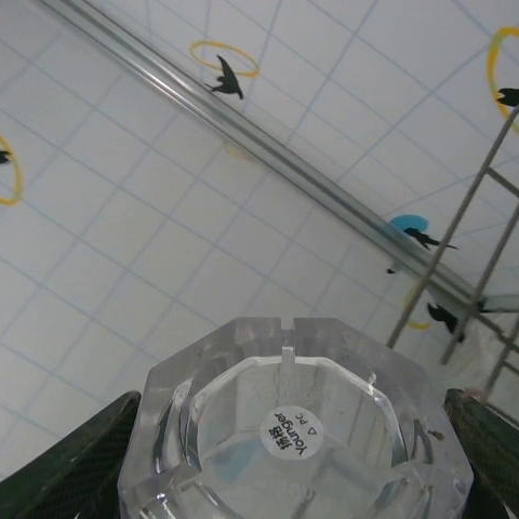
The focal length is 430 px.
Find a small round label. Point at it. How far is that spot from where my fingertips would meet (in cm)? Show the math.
Where the fingertips would meet: at (294, 414), depth ≈ 9.5 cm
Small round label: at (292, 433), depth ≈ 8.7 cm
Ahead = object depth - fingertip depth = 8.7 - 9.5 = -0.8 cm
Right of the fingertips ≈ -0.1 cm
Down from the fingertips ≈ 0.1 cm
Total distance = √(ahead² + right² + down²) = √((-0.8)² + (-0.1)² + 0.1²) = 0.8 cm
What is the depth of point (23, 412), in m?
0.52
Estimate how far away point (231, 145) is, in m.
0.61
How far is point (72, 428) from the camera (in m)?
0.53
